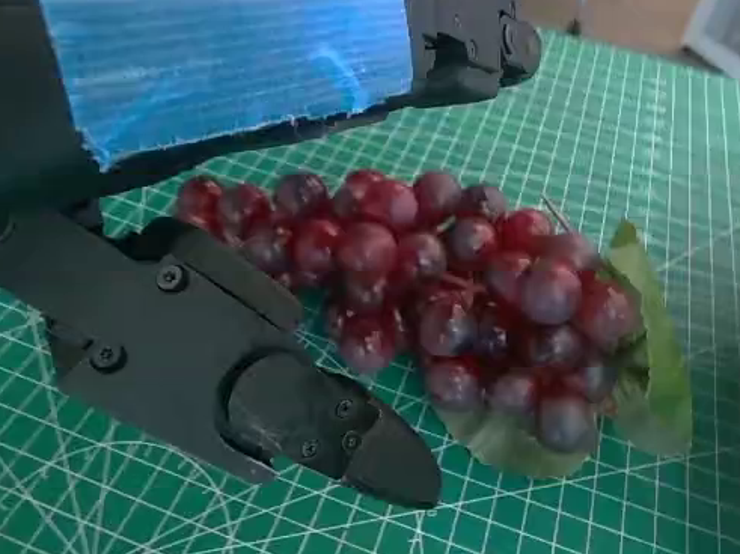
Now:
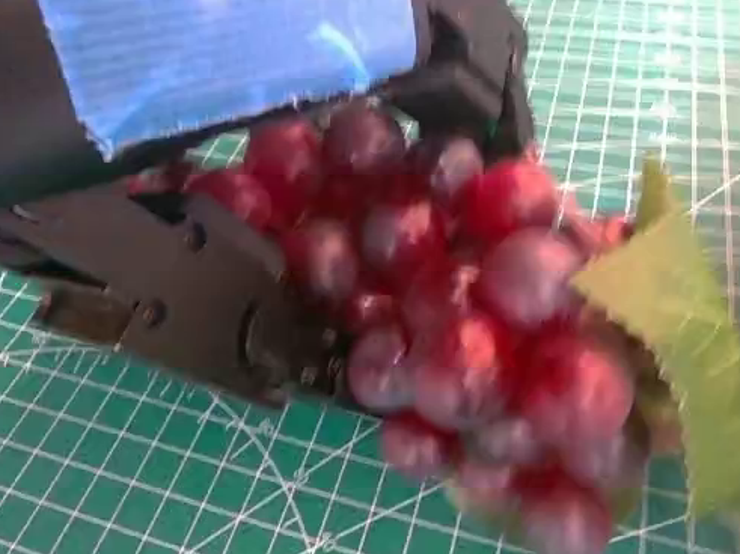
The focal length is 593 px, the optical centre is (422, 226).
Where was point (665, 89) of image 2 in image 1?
[649, 176]
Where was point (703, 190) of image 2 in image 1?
[673, 253]
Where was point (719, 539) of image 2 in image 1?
[675, 475]
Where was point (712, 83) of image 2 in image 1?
[682, 177]
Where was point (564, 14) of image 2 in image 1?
[576, 105]
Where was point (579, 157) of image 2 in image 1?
[587, 217]
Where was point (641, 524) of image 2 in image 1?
[626, 462]
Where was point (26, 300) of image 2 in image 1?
hidden
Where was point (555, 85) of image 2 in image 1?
[570, 160]
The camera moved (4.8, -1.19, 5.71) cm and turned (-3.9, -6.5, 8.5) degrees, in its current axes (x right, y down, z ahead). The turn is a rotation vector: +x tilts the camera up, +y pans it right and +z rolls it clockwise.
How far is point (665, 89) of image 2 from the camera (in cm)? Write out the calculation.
Same point in image 1: (649, 176)
Lens distortion: small
With the camera's turn undone = (649, 176) rotated by (3.9, 6.5, -8.5) degrees = (719, 91)
Shift in x = 719 - 665 = 54 px
Pixels from centre = 719 - 422 = 297 px
Depth = (focal length × move right - pixels from centre × move ahead) / shift = (593 × 4.8 - 297 × 5.71) / 54 = (2846.4 - 1695.87) / 54 = 1150.53 / 54 = 21.3 cm
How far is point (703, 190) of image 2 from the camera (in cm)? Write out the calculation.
Same point in image 1: (673, 253)
Lens distortion: small
With the camera's turn undone = (673, 253) rotated by (3.9, 6.5, -8.5) degrees = (755, 168)
Shift in x = 755 - 703 = 52 px
Pixels from centre = 755 - 422 = 333 px
Depth = (focal length × move right - pixels from centre × move ahead) / shift = (593 × 4.8 - 333 × 5.71) / 52 = (2846.4 - 1901.43) / 52 = 944.97 / 52 = 18.2 cm
